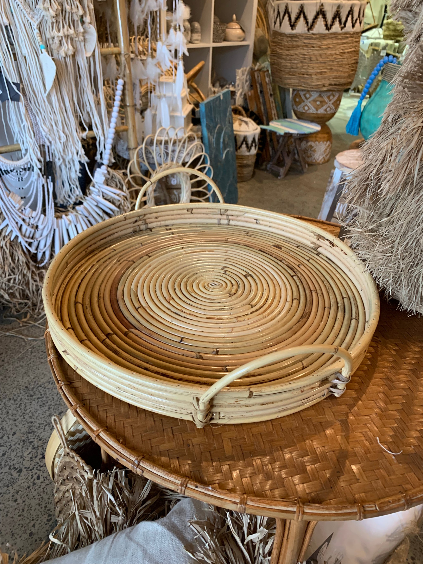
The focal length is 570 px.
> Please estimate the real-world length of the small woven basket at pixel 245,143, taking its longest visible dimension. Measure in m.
0.40 m
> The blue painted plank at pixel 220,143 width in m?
0.15 m
